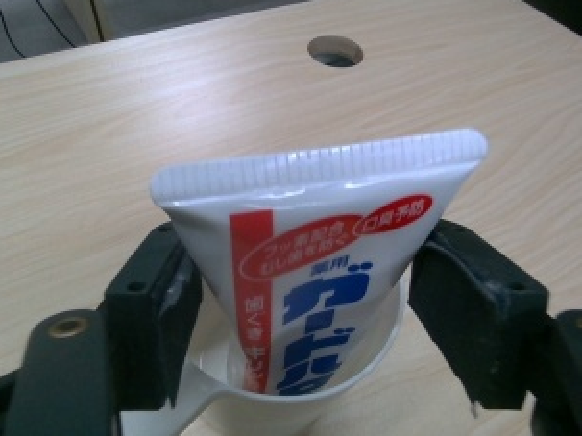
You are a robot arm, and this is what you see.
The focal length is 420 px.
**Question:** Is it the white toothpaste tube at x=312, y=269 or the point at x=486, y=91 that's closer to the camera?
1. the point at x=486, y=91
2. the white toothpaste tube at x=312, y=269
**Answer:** 2. the white toothpaste tube at x=312, y=269

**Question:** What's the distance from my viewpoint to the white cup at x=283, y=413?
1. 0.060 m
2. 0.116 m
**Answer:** 2. 0.116 m

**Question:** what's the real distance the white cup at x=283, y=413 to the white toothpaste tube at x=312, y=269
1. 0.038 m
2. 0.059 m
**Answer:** 2. 0.059 m

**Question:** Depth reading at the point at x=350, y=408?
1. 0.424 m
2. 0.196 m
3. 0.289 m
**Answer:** 2. 0.196 m

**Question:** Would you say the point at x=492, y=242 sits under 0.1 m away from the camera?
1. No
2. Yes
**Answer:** 1. No

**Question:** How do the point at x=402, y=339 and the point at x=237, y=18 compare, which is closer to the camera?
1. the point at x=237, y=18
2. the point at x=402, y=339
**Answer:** 2. the point at x=402, y=339

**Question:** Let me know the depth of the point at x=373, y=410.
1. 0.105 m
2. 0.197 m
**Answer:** 2. 0.197 m

